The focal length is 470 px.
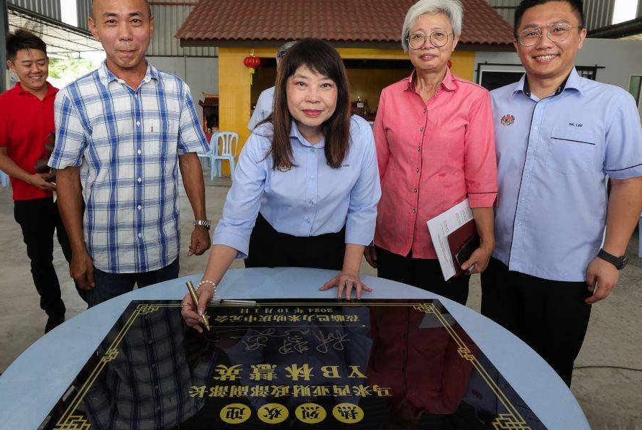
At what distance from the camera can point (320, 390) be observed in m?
0.95

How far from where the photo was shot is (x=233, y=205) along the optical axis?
1438 millimetres

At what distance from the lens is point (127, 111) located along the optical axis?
165 centimetres

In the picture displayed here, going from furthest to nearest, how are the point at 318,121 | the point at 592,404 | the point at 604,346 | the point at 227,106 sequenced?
the point at 227,106 → the point at 604,346 → the point at 592,404 → the point at 318,121

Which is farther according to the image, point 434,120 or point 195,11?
point 195,11

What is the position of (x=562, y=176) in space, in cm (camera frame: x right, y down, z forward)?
(78, -12, 152)

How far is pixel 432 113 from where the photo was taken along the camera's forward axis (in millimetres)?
1709

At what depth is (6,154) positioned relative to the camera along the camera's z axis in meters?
2.54

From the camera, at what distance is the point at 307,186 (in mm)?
1498

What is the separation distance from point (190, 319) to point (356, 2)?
31.8 ft

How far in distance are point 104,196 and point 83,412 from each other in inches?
38.2

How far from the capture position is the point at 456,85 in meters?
1.70

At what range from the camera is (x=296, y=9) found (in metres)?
9.38

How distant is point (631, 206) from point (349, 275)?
2.97 feet

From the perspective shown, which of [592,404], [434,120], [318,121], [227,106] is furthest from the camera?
[227,106]

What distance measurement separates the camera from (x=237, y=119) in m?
8.89

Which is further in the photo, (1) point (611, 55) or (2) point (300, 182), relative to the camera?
(1) point (611, 55)

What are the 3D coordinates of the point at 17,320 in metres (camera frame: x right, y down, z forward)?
(-1.89, 0.65, 2.92)

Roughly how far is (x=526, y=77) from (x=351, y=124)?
64 centimetres

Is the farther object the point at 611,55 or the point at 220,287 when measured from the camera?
the point at 611,55

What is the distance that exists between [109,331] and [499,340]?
0.97 metres

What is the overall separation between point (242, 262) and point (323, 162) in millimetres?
2758

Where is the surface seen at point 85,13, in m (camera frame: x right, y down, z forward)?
(-6.75, -5.79, 13.49)
